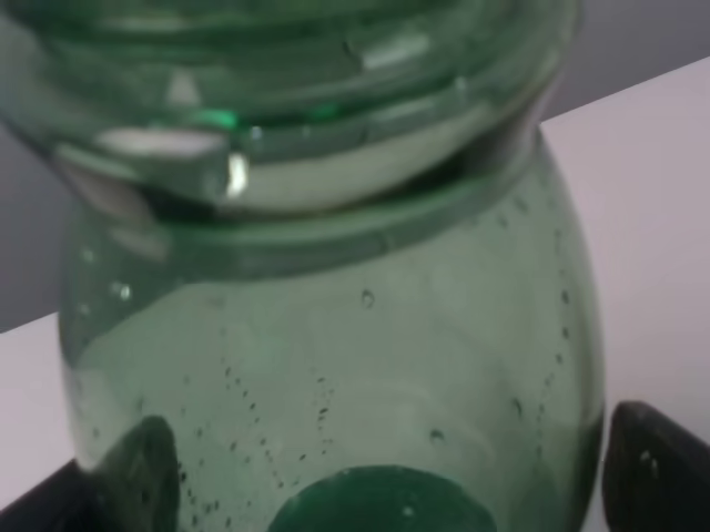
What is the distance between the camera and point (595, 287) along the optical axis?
1.001 feet

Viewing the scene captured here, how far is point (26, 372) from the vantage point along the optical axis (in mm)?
288

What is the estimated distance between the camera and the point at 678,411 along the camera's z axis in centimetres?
25.5

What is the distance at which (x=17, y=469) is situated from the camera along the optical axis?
255 mm

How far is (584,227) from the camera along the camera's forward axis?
33.5 cm

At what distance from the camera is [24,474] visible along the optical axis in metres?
0.253

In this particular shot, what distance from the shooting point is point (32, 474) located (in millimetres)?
253

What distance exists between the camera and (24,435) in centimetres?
26.6
